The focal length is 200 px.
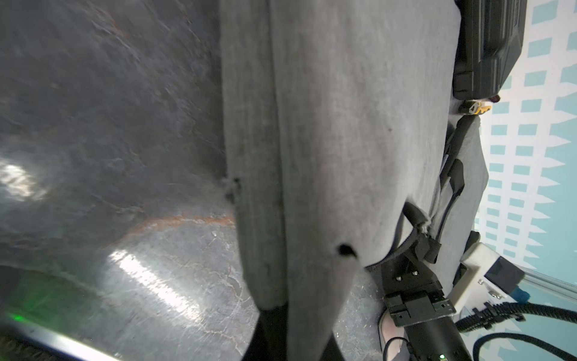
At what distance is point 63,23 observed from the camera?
9.6 centimetres

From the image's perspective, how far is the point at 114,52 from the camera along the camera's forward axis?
0.354ft

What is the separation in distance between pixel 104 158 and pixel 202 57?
8.1 cm

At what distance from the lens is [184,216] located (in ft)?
0.464

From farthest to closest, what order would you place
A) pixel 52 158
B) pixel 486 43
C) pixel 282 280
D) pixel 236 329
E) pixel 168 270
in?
pixel 486 43, pixel 236 329, pixel 168 270, pixel 52 158, pixel 282 280

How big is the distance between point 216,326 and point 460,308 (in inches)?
10.97

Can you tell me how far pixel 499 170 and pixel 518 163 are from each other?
44 millimetres

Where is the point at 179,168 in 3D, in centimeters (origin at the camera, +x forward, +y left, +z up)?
(13.5, 7.3, 0.5)

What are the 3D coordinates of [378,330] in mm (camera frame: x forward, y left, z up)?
(360, -160, -257)

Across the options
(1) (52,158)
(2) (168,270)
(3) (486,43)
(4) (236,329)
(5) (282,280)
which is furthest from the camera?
(3) (486,43)

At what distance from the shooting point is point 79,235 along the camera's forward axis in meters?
0.111

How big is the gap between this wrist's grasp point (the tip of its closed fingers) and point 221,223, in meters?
0.084

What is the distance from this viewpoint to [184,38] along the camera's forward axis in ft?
0.410

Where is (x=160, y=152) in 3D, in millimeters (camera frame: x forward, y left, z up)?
(127, 81, 14)

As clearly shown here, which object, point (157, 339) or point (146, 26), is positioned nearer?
point (146, 26)

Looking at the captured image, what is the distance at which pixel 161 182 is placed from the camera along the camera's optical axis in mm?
130

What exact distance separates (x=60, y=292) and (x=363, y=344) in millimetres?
392

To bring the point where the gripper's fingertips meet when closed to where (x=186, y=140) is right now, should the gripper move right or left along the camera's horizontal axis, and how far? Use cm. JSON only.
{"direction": "left", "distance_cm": 6.9}

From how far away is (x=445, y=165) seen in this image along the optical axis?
0.379m

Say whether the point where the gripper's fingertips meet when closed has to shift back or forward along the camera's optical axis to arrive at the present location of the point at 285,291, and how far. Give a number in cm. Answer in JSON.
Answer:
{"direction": "back", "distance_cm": 1.9}

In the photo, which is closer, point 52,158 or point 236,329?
point 52,158

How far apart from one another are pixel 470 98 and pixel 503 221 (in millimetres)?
558

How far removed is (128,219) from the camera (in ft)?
0.403

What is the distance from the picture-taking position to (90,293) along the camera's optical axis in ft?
0.386

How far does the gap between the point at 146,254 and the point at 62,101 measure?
0.297 feet

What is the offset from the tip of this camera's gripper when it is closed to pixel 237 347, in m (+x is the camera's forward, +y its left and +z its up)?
(0.089, 0.048, -0.096)

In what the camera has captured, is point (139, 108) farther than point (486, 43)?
No
